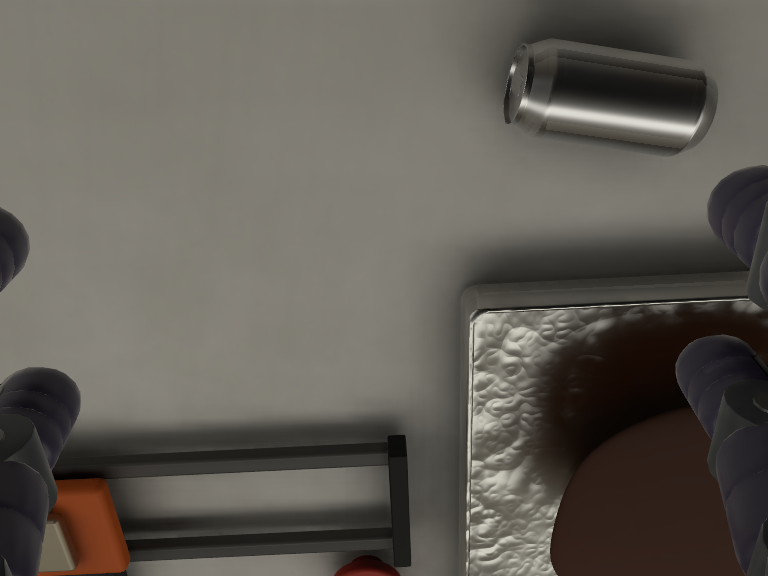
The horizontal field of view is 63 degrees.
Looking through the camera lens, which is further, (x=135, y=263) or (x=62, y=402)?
(x=135, y=263)

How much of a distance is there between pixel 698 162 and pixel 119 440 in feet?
1.699

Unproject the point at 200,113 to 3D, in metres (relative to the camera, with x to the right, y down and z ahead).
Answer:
(-0.125, -0.119, 0.425)

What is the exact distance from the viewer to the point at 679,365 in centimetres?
16.1

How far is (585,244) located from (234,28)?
29.2 cm

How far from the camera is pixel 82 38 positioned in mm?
403

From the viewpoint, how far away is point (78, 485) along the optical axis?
51.6cm

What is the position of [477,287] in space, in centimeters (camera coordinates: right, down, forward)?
(7.1, 0.0, 47.5)

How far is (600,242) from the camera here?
18.59 inches

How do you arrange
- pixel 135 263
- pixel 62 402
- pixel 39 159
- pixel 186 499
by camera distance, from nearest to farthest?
pixel 62 402
pixel 39 159
pixel 135 263
pixel 186 499

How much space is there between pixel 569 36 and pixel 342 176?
17.7 cm

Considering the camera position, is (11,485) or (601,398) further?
(601,398)

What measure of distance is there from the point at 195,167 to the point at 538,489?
408 mm

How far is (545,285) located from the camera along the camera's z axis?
1.551ft

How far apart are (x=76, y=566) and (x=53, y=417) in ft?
1.568

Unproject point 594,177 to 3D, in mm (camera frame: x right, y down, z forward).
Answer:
(152, -80, 450)

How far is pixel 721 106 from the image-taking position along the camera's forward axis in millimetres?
430

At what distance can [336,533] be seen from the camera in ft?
1.882

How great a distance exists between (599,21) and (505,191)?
0.409ft

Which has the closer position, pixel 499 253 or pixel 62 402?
pixel 62 402

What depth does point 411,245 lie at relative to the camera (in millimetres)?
470

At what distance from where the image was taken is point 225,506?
0.582 metres

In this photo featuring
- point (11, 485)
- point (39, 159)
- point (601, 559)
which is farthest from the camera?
point (601, 559)
